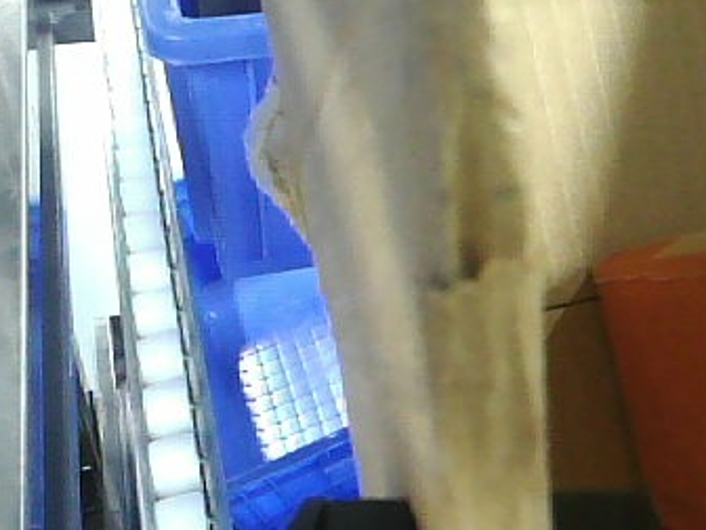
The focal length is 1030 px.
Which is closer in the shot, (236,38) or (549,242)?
(549,242)

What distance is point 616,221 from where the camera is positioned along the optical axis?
0.27 metres

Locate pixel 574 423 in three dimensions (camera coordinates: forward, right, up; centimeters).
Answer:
(25.8, 5.6, -4.0)

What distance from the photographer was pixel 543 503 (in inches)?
3.00

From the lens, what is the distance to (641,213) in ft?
0.87

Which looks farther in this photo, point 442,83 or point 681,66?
point 681,66

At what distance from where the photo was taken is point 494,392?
0.251 feet

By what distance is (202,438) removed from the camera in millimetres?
515

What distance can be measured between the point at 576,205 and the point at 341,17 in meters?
0.15

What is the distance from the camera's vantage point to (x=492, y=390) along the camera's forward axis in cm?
7.6

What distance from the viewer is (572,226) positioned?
263 mm

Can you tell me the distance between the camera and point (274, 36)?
0.19m

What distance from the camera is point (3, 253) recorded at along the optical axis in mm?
568

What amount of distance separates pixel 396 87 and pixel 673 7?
19.4 cm

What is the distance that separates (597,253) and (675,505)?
6.8 cm

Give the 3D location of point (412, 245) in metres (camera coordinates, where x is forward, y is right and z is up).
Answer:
(0.094, 0.005, 0.002)

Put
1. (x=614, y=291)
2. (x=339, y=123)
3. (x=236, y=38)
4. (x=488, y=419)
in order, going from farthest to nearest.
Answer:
(x=236, y=38)
(x=614, y=291)
(x=339, y=123)
(x=488, y=419)

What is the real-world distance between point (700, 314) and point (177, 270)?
448 mm

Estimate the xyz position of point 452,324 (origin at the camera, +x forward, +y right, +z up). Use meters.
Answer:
(0.078, 0.008, -0.005)

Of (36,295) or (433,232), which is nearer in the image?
(433,232)

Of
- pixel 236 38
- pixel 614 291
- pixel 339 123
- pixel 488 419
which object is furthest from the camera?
pixel 236 38

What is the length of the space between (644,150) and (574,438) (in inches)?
3.04
